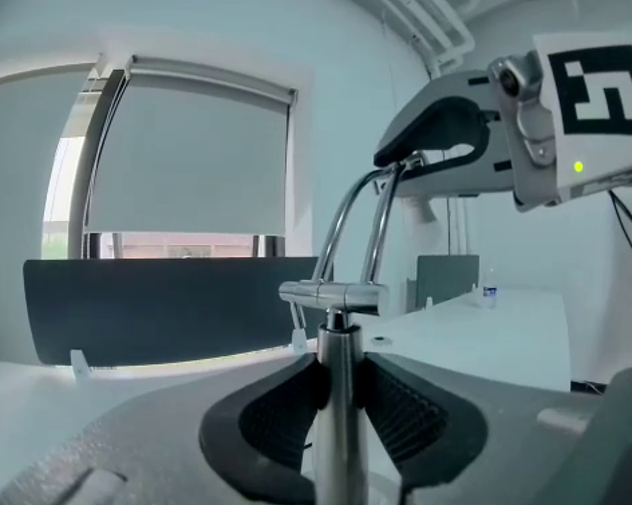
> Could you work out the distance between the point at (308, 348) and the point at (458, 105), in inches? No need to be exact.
About 24 inches.
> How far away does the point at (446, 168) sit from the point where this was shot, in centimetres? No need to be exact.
About 12 centimetres.
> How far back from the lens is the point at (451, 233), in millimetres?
About 1202 millimetres.
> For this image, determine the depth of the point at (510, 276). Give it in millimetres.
About 1013 millimetres.
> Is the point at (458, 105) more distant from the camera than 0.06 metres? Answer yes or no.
Yes.
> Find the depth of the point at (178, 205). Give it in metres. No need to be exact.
About 0.64 metres.
